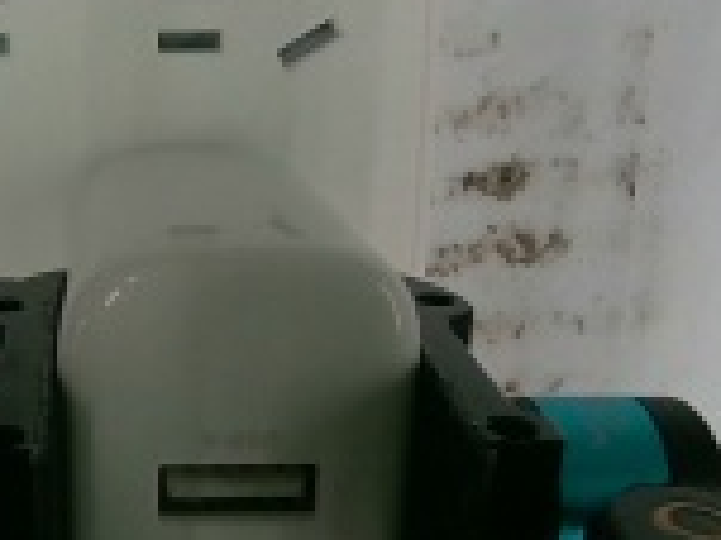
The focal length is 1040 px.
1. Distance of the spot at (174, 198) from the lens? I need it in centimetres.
8.9 centimetres
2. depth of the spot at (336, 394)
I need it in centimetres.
8.6 centimetres
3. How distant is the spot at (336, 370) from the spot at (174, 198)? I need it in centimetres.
2.0 centimetres
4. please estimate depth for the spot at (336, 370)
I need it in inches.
3.3 inches
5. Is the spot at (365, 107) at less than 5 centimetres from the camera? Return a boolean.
False
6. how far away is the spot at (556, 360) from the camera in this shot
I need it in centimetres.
18.0 centimetres
